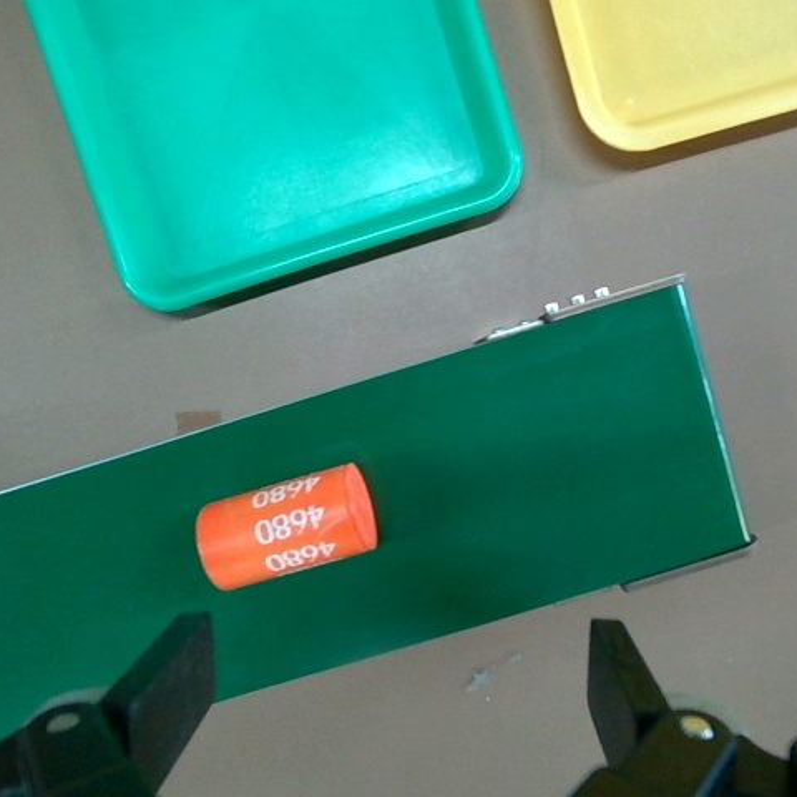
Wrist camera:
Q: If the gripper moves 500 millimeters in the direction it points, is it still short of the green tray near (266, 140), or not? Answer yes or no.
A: no
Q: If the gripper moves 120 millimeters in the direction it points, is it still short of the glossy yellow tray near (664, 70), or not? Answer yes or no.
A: yes
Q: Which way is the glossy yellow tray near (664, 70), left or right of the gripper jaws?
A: Confirmed: right.
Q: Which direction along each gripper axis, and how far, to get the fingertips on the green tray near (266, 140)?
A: The hand-frame displacement from the fingertips to the green tray near (266, 140) is 0.102 meters to the left, 0.195 meters up and 0.264 meters forward.
